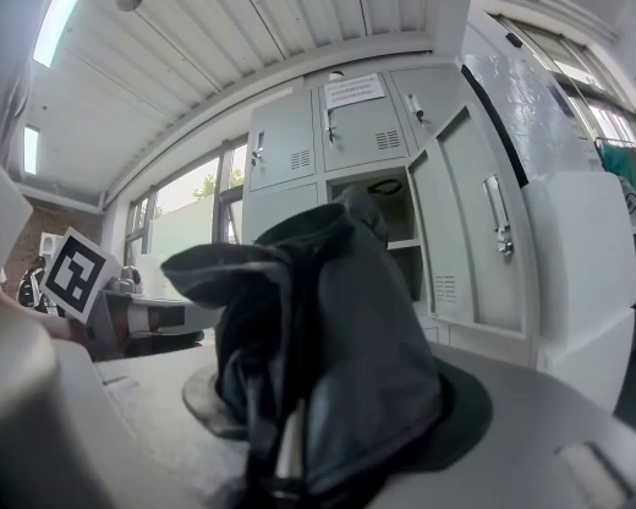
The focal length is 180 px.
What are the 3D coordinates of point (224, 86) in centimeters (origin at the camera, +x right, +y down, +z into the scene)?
(-96.5, -162.2, 131.7)

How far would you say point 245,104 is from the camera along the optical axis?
52.65 inches

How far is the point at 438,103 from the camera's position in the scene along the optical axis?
428 mm

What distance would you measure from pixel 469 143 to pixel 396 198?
1.705ft

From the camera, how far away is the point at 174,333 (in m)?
0.151

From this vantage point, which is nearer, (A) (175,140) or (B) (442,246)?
(B) (442,246)

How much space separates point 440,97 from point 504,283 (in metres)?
0.637

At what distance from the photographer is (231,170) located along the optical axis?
1.690 meters

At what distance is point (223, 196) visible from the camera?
5.253ft

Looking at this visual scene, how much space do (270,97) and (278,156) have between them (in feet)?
4.035

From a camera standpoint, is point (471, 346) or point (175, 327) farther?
point (471, 346)

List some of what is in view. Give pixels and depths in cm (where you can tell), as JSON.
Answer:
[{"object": "open locker", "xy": [391, 211], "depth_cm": 83.7}, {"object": "umbrella", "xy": [324, 328]}]

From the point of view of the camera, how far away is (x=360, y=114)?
1.702 feet

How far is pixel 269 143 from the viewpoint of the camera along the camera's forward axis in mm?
630

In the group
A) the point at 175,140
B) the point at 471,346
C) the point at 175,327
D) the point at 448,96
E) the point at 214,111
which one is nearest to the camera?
the point at 175,327

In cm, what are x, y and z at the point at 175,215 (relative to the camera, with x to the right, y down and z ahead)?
(-173.9, -43.9, 194.2)

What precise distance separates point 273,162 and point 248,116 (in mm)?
1371

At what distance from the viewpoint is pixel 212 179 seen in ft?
5.803
